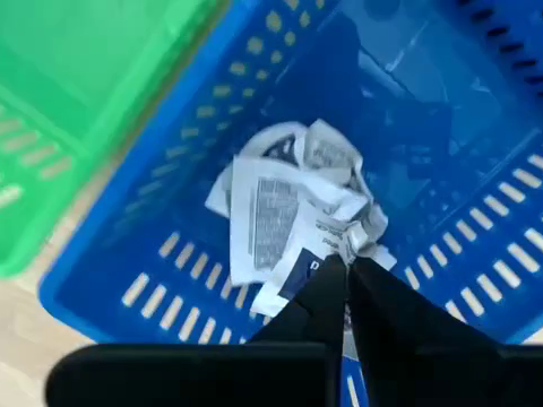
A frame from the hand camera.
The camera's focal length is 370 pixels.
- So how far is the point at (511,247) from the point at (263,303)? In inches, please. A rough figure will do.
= 4
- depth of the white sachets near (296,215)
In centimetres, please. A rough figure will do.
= 13
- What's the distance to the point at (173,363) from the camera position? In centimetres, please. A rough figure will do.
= 4
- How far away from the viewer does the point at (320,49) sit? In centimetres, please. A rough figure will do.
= 12
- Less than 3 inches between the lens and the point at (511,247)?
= No
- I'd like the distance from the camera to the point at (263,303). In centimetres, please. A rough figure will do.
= 14
